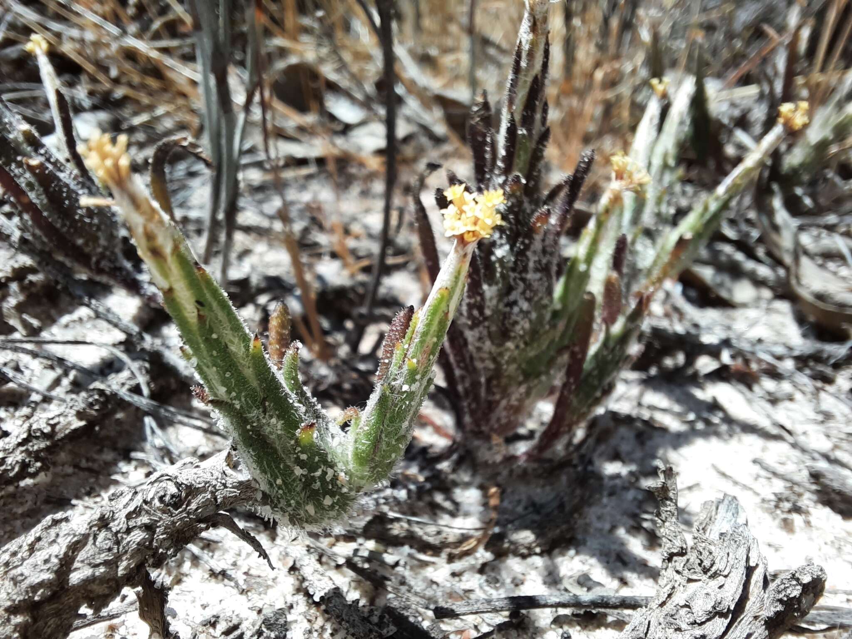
**Question:** How far do you reckon the small yellow floret located at [471, 213] is from the weathered branch located at [541, 603], in cm? Round it.
**Answer:** 7

